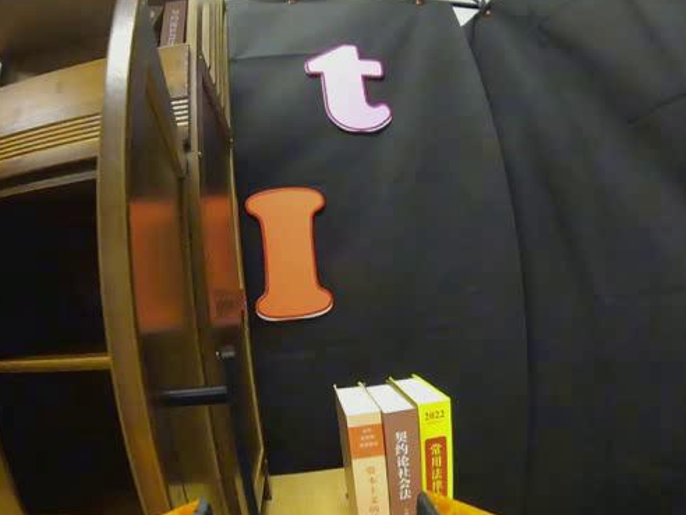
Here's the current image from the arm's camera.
nearer to lens (the spot at pixel x=598, y=469 / the spot at pixel x=523, y=94) - the spot at pixel x=598, y=469
less depth (the spot at pixel x=21, y=484 vs the spot at pixel x=273, y=148) - the spot at pixel x=21, y=484
the spot at pixel x=554, y=267 distance from viewpoint - 989 mm
range the spot at pixel x=523, y=94 to the spot at pixel x=21, y=484 - 1378 mm
depth at the spot at pixel x=361, y=288 - 1030 mm
estimated depth of the spot at pixel x=424, y=302 - 1041 mm
the spot at pixel x=598, y=469 to the spot at pixel x=361, y=288 straight line - 760 mm
